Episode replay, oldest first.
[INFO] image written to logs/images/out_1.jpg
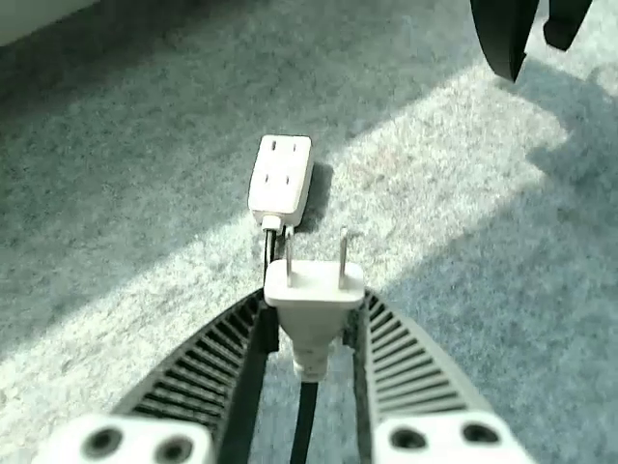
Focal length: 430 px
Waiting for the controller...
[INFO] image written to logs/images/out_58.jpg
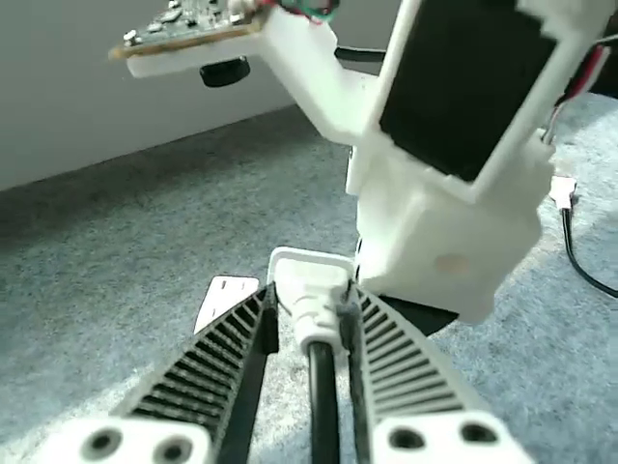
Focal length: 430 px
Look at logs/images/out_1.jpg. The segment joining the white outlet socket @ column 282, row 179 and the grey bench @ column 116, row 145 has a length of 13.1 cm.
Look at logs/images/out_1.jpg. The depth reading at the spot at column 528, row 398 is 19.3 cm.
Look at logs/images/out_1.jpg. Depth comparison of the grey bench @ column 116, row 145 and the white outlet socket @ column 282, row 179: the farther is the grey bench.
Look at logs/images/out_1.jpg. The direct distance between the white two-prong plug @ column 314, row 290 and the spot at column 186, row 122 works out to 22.2 cm.
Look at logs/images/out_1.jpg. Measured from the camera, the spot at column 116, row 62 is 34.1 cm away.
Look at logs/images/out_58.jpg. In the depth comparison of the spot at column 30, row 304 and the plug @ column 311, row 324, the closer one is the plug @ column 311, row 324.
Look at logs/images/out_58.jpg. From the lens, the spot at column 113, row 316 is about 27.3 cm away.
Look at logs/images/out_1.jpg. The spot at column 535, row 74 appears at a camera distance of 28.9 cm.
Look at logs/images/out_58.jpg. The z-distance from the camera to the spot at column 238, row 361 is 9.6 cm.
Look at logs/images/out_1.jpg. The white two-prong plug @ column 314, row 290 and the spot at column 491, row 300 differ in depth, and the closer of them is the white two-prong plug @ column 314, row 290.
